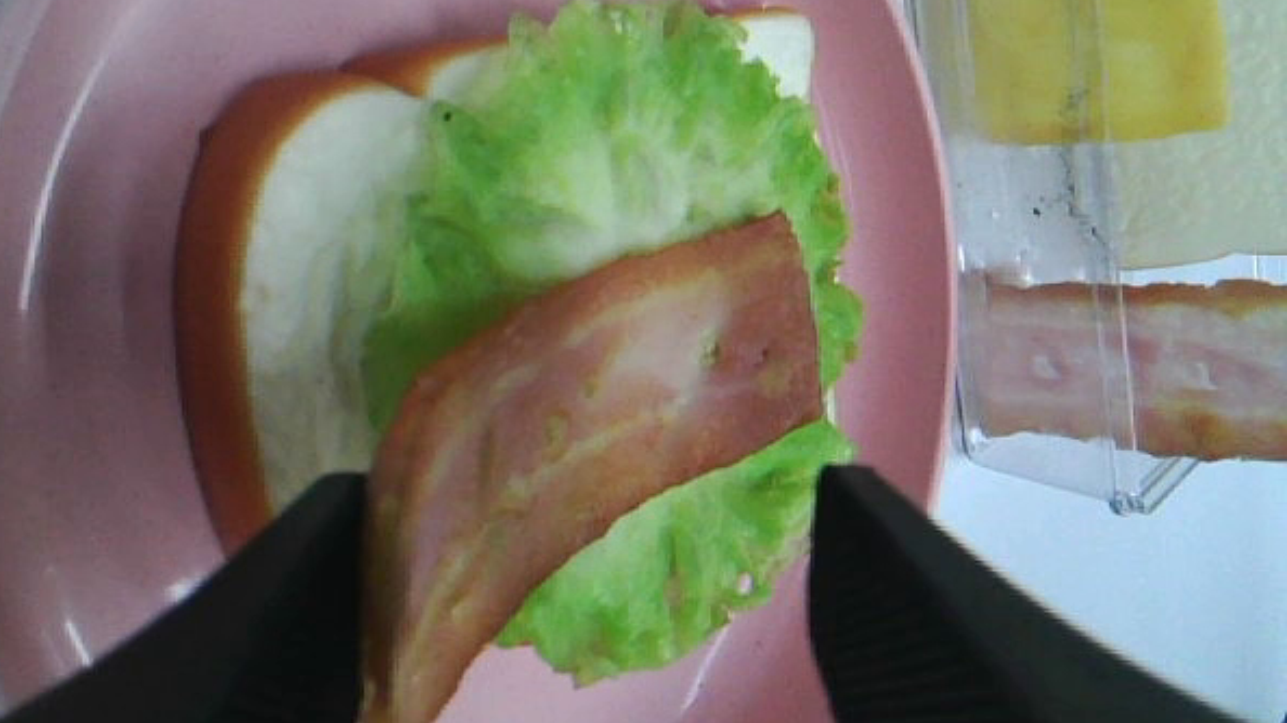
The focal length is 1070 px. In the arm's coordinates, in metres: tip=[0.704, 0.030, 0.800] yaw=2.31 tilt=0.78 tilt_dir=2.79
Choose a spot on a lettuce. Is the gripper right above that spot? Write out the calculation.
Lettuce: pixel (620, 133)
Going straight down, the gripper lands at: (472, 505)
Offset right in the image ≈ 0.046 m
Offset up in the image ≈ 0.052 m
Image right, in the arm's axes = (cos(yaw), sin(yaw)) = (cos(2.31), sin(2.31)) = (-0.674, 0.739)
Image up, in the arm's axes = (-sin(yaw), cos(yaw)) = (-0.739, -0.674)
Move = offset right · image right + offset up · image up = 0.046 · (-0.674, 0.739) + 0.052 · (-0.739, -0.674) = (-0.069, -0.001) m
New position = tip + move = (0.704, 0.030) + (-0.069, -0.001) = (0.635, 0.029) m
Distance to move = √((-0.069)² + (-0.001)²) = 0.069 m
Lined up (within 0.02 m)? 0.069 ≥ 0.02, so no
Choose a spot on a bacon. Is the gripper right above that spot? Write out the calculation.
Bacon: pixel (668, 364)
Going straight down, the gripper lands at: (472, 505)
Offset right in the image ≈ 0.053 m
Offset up in the image ≈ 0.012 m
Image right, in the arm's axes = (cos(yaw), sin(yaw)) = (cos(2.31), sin(2.31)) = (-0.674, 0.739)
Image up, in the arm's axes = (-sin(yaw), cos(yaw)) = (-0.739, -0.674)
Move = offset right · image right + offset up · image up = 0.053 · (-0.674, 0.739) + 0.012 · (-0.739, -0.674) = (-0.045, 0.031) m
New position = tip + move = (0.704, 0.030) + (-0.045, 0.031) = (0.659, 0.061) m
Distance to move = √((-0.045)² + 0.031²) = 0.055 m
Lined up (within 0.02 m)? 0.055 ≥ 0.02, so no
